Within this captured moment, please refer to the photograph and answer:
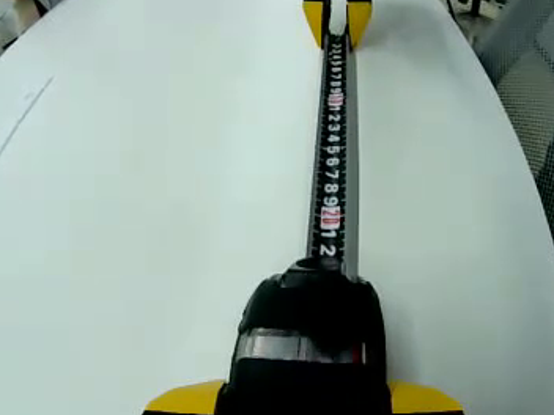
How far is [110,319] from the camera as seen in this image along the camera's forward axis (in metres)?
0.191

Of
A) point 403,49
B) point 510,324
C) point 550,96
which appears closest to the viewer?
point 510,324

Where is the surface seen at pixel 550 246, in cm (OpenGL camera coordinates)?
(17.8, -2.3, -16.4)

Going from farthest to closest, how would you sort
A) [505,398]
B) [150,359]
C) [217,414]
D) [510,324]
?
[150,359] → [510,324] → [505,398] → [217,414]

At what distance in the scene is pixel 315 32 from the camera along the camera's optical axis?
0.288 meters

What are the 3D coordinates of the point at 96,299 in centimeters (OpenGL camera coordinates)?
(-12.6, -6.1, -20.1)

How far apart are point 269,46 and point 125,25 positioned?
1.112ft

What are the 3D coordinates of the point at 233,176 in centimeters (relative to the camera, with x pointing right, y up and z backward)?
(-3.1, 2.2, -23.5)

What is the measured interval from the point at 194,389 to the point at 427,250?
0.489ft

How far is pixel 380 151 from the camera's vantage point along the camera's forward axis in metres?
0.226

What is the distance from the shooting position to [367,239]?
192mm

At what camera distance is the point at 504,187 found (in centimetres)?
19.3

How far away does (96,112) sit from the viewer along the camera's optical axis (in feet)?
1.078

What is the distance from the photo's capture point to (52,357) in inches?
7.11

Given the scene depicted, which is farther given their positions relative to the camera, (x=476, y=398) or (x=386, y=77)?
(x=386, y=77)

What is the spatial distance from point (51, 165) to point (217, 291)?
251mm

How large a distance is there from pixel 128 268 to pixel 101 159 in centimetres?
12.6

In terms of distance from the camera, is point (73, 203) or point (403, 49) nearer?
point (73, 203)

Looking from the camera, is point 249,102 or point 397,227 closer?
point 397,227

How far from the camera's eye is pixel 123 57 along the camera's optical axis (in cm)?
39.8

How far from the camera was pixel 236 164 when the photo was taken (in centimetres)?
24.2

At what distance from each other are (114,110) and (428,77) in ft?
1.038

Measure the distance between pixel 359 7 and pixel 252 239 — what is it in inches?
8.99
